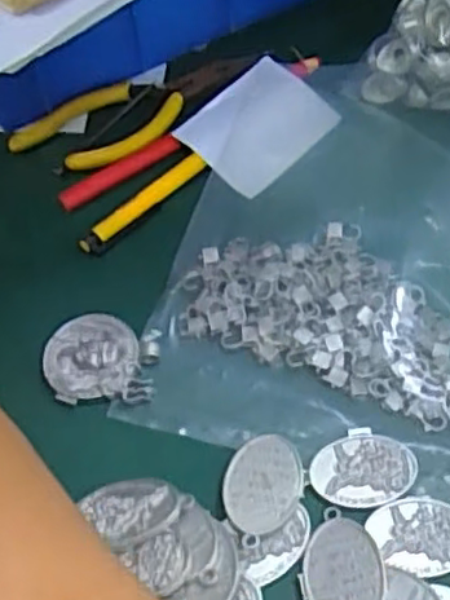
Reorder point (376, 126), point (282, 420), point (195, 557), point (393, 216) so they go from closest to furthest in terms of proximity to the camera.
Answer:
point (195, 557)
point (282, 420)
point (393, 216)
point (376, 126)

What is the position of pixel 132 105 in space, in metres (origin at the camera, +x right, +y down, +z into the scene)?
(-0.047, -0.101, 0.439)

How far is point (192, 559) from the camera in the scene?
0.986 feet

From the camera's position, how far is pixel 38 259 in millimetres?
399

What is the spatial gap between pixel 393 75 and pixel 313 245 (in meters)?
0.11

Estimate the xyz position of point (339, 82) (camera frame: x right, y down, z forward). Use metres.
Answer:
(0.061, -0.117, 0.437)

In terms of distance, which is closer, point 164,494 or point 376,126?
point 164,494

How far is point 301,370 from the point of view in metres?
0.35

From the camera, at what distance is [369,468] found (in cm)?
32.6

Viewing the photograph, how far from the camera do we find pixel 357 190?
0.39 metres

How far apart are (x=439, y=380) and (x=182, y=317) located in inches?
4.51

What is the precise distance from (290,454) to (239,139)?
0.17m

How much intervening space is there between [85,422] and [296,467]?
0.292 ft

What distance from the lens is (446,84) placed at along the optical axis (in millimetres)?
405

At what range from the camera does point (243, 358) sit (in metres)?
0.36

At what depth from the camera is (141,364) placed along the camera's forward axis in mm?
356

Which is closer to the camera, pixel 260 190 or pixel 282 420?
pixel 282 420

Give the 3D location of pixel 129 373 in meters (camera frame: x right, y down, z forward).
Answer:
(-0.039, 0.030, 0.354)

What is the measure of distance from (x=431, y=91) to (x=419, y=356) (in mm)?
151

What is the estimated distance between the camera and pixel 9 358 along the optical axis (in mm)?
366

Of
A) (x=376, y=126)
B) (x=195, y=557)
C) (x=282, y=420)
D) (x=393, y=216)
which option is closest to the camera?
(x=195, y=557)

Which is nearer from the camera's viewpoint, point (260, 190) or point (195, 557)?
point (195, 557)

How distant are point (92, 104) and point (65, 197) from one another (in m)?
0.07
